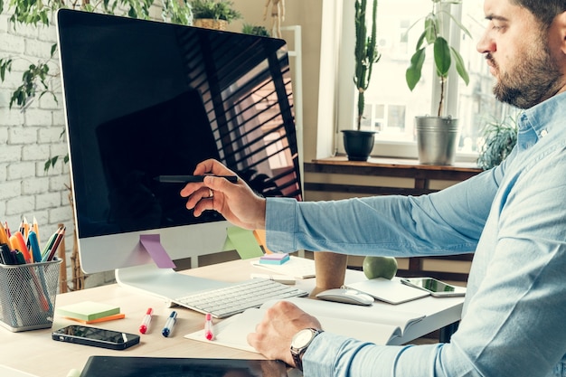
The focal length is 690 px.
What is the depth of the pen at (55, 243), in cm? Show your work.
Edge pixels: (64, 225), (46, 261)
Real size across the line of sight ~ 6.7 cm
Apparent size = sqrt((64 - 46)**2 + (261 - 225)**2) = 40 px
Depth = focal length * real size / apparent size = 690 * 6.7 / 40 = 115.6 cm
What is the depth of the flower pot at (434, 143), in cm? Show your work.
Edge pixels: (436, 116), (436, 165)
Real size across the line of sight ~ 20.0 cm
Apparent size = 165 - 116 = 49 px
Depth = focal length * real size / apparent size = 690 * 20.0 / 49 = 281.6 cm
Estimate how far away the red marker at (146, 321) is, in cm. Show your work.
Edge pixels: (152, 308), (141, 334)
Real size across the line of sight ~ 4.7 cm
Apparent size = sqrt((152 - 141)**2 + (334 - 308)**2) = 28 px
Depth = focal length * real size / apparent size = 690 * 4.7 / 28 = 115.8 cm
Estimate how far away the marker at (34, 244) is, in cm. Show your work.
Edge pixels: (31, 230), (37, 262)
Real size across the line of sight ~ 5.3 cm
Apparent size = sqrt((37 - 31)**2 + (262 - 230)**2) = 33 px
Depth = focal length * real size / apparent size = 690 * 5.3 / 33 = 110.8 cm
